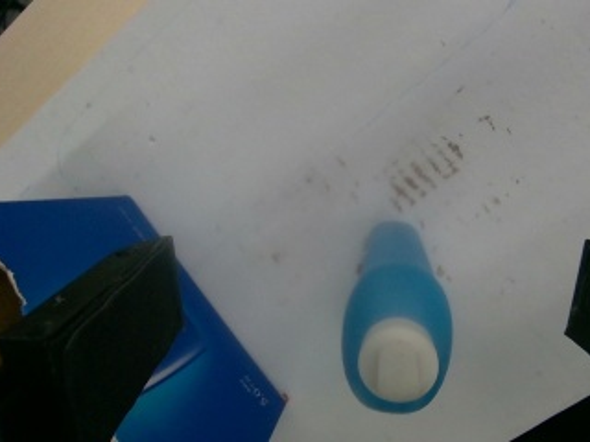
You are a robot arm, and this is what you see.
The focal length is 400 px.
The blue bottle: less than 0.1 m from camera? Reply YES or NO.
NO.
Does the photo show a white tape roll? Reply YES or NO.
NO.
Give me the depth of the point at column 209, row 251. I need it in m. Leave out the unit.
0.379
